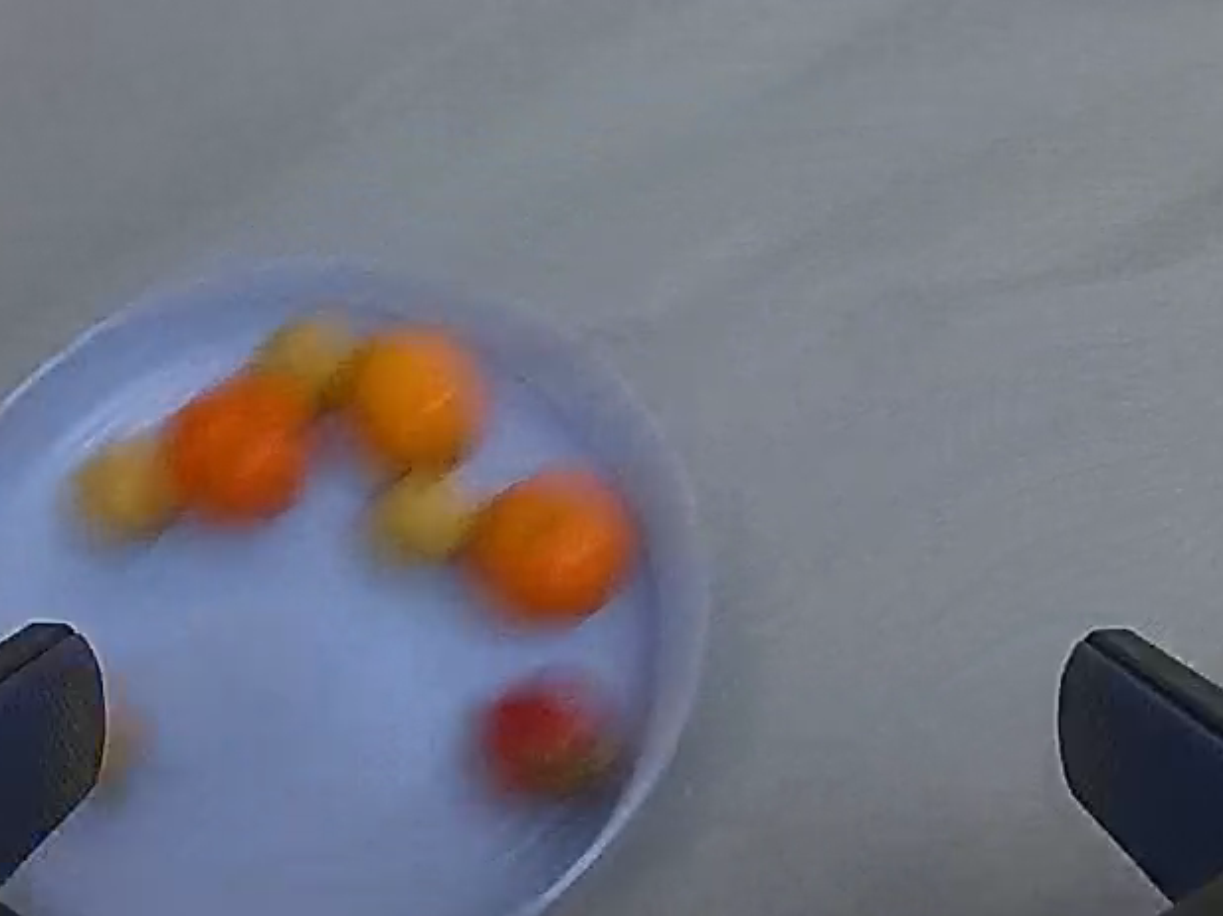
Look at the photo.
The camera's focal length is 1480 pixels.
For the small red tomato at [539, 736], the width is 3 cm.
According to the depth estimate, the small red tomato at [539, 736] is 32 cm from the camera.
